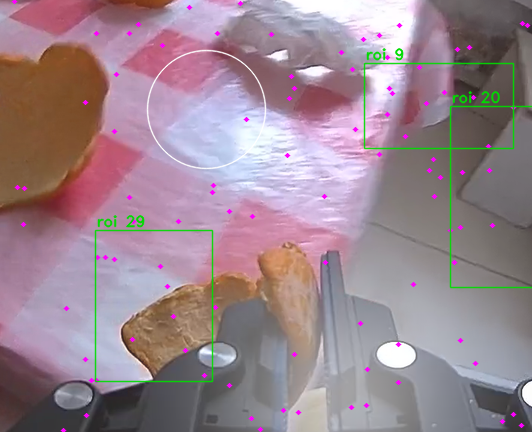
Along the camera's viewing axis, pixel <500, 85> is 97.8cm out.
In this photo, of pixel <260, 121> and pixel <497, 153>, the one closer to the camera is pixel <260, 121>.
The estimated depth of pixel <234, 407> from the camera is 7.3cm.
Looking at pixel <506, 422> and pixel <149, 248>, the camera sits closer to pixel <506, 422>.
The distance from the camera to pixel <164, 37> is 29.7cm.
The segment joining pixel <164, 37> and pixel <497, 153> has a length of 71.1cm.
